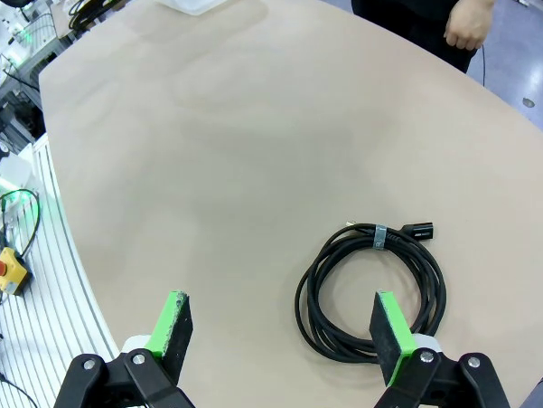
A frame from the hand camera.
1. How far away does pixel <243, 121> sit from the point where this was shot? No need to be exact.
The camera is 437 mm from pixel <243, 121>.
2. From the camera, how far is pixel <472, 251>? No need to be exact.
Roughly 293 mm from the viewpoint.
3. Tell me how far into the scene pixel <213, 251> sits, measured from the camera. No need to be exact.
About 356 mm from the camera.
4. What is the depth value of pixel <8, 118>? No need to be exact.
It's about 1628 mm away.
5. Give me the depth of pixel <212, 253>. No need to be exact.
Somewhere near 355 mm.
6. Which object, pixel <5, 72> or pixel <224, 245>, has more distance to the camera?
I think pixel <5, 72>.
